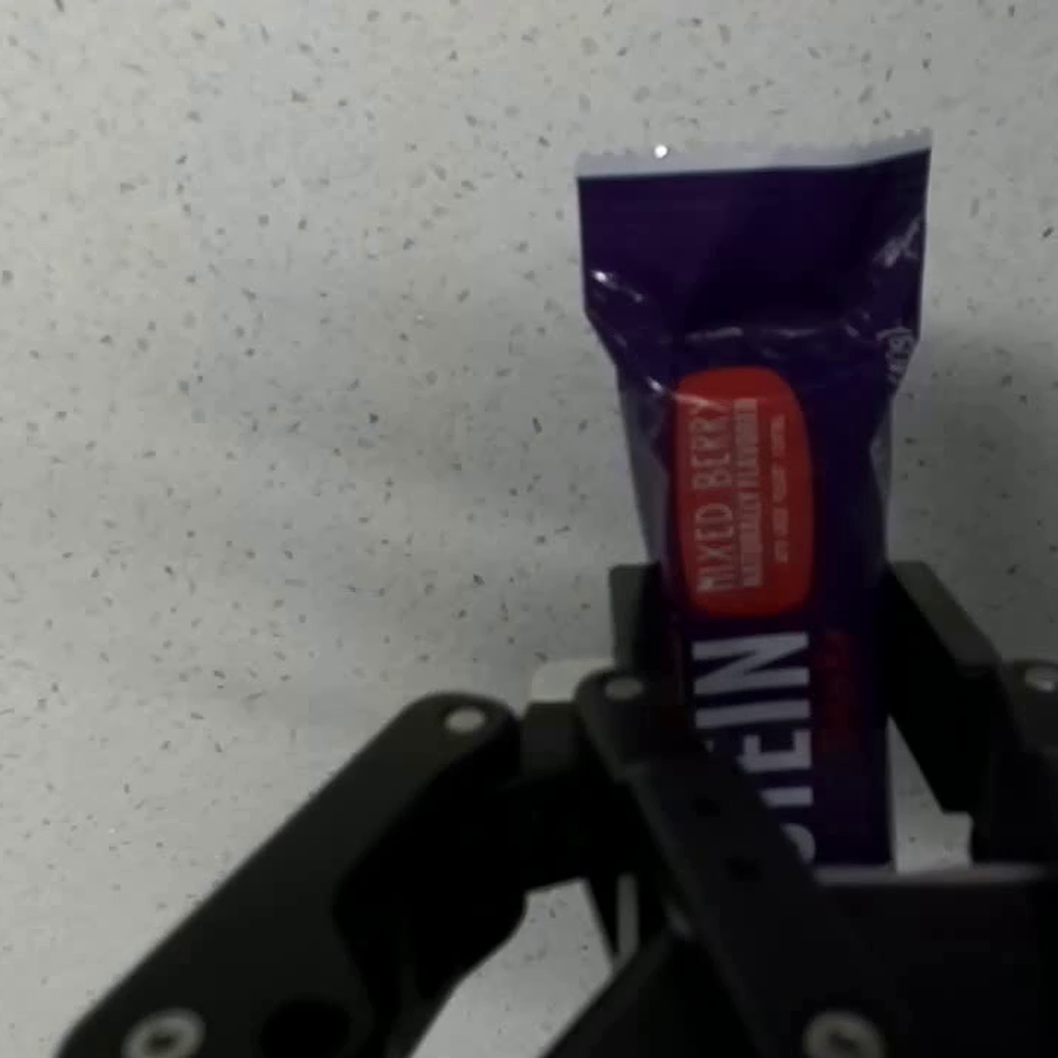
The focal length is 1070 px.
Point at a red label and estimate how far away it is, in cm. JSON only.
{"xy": [739, 438], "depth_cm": 14.7}
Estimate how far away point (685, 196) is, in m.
0.140
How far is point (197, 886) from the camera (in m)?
0.318
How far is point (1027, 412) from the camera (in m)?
0.256
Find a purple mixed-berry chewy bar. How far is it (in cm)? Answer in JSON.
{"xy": [753, 254], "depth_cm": 14.3}
